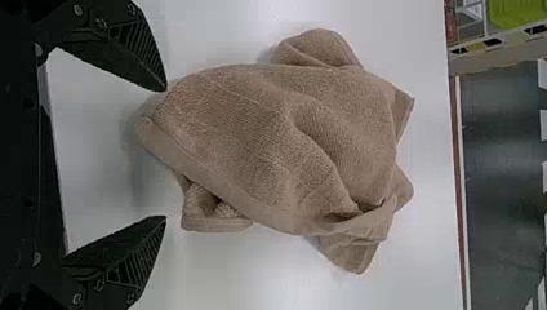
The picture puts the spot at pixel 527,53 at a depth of 75.8 inches.
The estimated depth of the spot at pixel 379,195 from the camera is 10.1 inches.
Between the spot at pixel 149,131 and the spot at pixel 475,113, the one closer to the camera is the spot at pixel 149,131.
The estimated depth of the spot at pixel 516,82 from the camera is 159.1 inches.
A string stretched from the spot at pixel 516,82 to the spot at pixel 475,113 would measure 73.4 inches.
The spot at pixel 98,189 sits 7.4 inches from the camera.
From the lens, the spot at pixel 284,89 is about 8.7 inches away.
